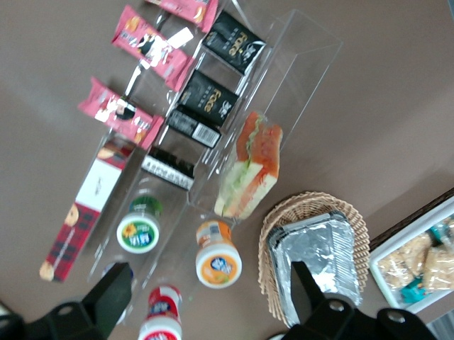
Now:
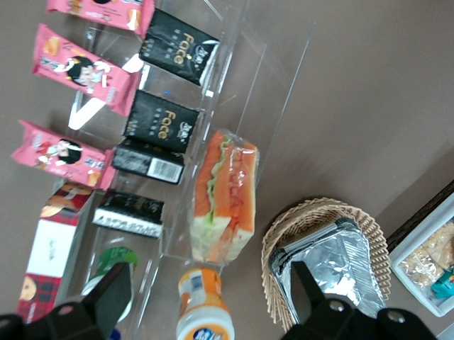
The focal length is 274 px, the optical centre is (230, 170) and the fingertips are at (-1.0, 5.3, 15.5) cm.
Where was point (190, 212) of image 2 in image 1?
[229, 162]
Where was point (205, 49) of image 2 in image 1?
[254, 47]
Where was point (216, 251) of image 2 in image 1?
[238, 202]
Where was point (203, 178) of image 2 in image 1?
[242, 139]
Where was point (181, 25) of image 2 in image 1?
[239, 26]
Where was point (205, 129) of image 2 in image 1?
[242, 110]
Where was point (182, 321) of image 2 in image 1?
[202, 252]
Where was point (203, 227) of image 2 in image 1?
[240, 171]
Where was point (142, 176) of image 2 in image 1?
[187, 137]
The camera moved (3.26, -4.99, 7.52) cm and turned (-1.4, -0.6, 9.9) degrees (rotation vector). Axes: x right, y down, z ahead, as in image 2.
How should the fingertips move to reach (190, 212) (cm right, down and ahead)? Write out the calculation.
Match in image 1: (229, 162)
Lens distortion: small
Corrected for the turn = (229, 162) rotated by (1.4, 0.6, -9.9) degrees = (230, 155)
Shift in y = 155 - 212 = -57 px
Pixels from centre = 155 - 170 = -15 px
Depth = (focal length · move down - pixels from centre · move ahead) / shift = (274 · (-4.99) - (-15) · 7.52) / (-57) = (-1367.26 - (-112.8)) / (-57) = -1254.46 / (-57) = 22.0 cm
Right of the camera = (x - centre x) · depth / focal length = (190 - 230) · 22.0 / 274 = -3.2 cm
Down from the camera = (y - centre y) · depth / focal length = (212 - 170) · 22.0 / 274 = 3.4 cm
From the fingertips = (right, down, depth) - fingertips = (-3.2, 3.4, 22.0) - (-1.0, 5.3, 15.5) = (-2.2, -1.9, 6.5) cm
Between the fingers? no
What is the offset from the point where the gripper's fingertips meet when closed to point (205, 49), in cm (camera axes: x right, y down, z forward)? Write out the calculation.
Match in image 1: (254, 47)
Lens distortion: small
Corrected for the turn = (254, 47) rotated by (1.4, 0.6, -9.9) degrees = (235, 36)
Shift in x = 235 - 205 = 30 px
Pixels from centre = 235 - 230 = 5 px
Depth = (focal length · move right - pixels from centre · move ahead) / shift = (274 · 3.26 - 5 · 7.52) / 30 = (893.24 - 37.6) / 30 = 855.64 / 30 = 28.5 cm
Right of the camera = (x - centre x) · depth / focal length = (205 - 230) · 28.5 / 274 = -2.6 cm
Down from the camera = (y - centre y) · depth / focal length = (49 - 170) · 28.5 / 274 = -12.6 cm
From the fingertips = (right, down, depth) - fingertips = (-2.6, -12.6, 28.5) - (-1.0, 5.3, 15.5) = (-1.6, -17.9, 13.0) cm
Between the fingers? no
